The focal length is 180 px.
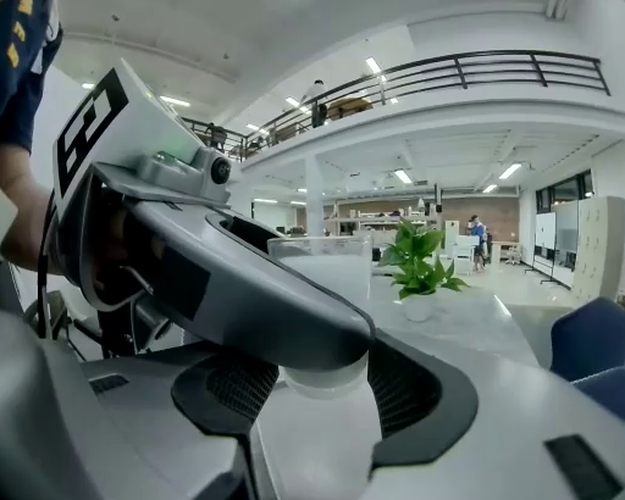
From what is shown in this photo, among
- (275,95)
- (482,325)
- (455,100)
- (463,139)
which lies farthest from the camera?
(275,95)

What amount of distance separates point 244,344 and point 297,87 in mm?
6074

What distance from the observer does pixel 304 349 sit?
73mm

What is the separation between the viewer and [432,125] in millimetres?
1856

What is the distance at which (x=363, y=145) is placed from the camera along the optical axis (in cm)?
268.7

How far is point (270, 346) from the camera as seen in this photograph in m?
0.072

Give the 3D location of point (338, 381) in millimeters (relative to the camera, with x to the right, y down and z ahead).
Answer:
(12, 63, 78)

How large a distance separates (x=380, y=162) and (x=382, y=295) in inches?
149.67

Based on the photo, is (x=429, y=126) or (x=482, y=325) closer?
(x=482, y=325)

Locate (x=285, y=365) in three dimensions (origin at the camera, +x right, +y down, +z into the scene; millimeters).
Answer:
(-12, 51, 75)

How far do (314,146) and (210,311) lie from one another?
355.1 cm

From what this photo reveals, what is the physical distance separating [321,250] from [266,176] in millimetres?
5054

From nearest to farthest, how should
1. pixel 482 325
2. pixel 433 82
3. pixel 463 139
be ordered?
pixel 482 325, pixel 433 82, pixel 463 139

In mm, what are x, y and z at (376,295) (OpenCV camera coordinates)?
(275, 201, 764)

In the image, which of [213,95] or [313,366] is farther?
[213,95]

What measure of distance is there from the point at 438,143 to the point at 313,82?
371.1cm

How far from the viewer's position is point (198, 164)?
0.382 feet

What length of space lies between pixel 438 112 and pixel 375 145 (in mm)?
1103

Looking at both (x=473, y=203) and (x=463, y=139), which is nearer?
(x=463, y=139)

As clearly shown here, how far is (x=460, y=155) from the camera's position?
2843 millimetres

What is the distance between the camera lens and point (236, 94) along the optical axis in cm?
442.2

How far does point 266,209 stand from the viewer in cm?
606.1

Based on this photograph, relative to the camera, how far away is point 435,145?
2.619 m
